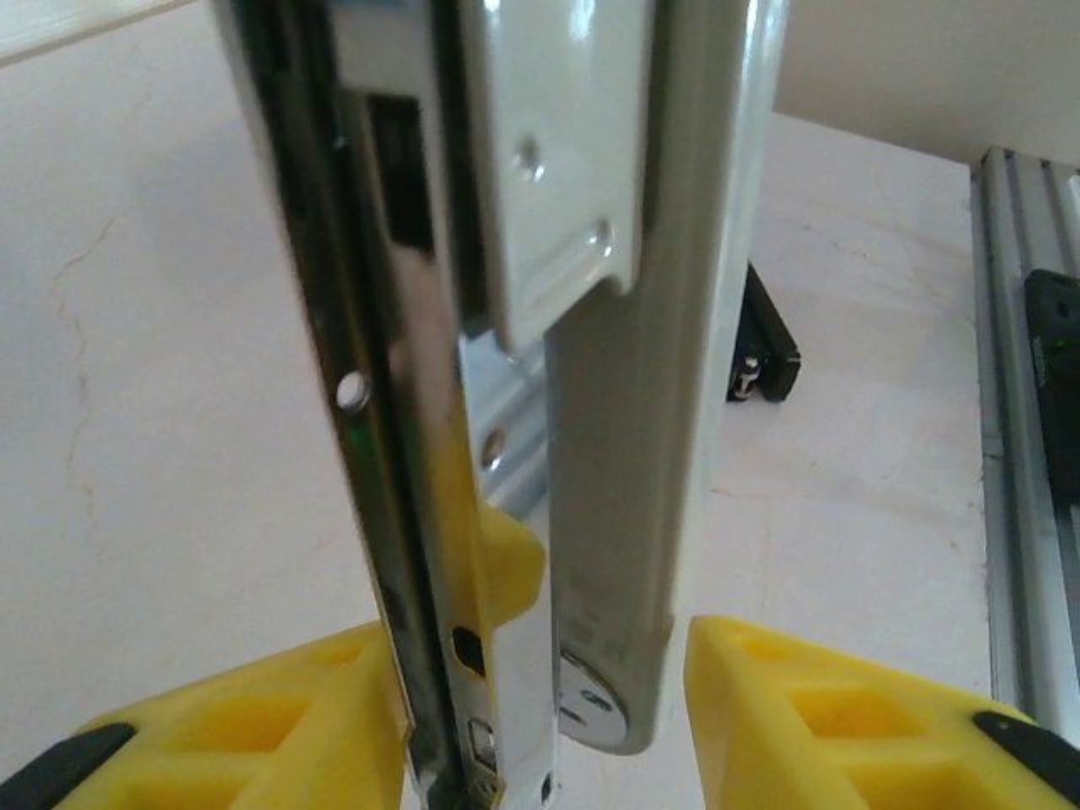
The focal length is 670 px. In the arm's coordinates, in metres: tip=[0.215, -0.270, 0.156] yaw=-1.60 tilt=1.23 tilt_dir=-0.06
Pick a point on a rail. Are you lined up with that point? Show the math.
Rail: pixel (1013, 421)
Going straight down, the gripper lands at: (551, 650)
Gap right in the image ≈ 0.259 m
Gap up in the image ≈ 0.197 m
Image right, in the arm's axes = (cos(yaw), sin(yaw)) = (cos(-1.60), sin(-1.60)) = (-0.029, -1.000)
Image up, in the arm's axes = (-sin(yaw), cos(yaw)) = (1.000, -0.029)
Move = gap right × image right + gap up × image up = 0.259 × (-0.029, -1.000) + 0.197 × (1.000, -0.029) = (0.189, -0.265) m
New position = tip + move = (0.215, -0.270) + (0.189, -0.265) = (0.404, -0.535) m
Distance to move = √(0.189² + (-0.265)²) = 0.325 m
Lined up (within 0.02 m)? 0.325 ≥ 0.02, so no
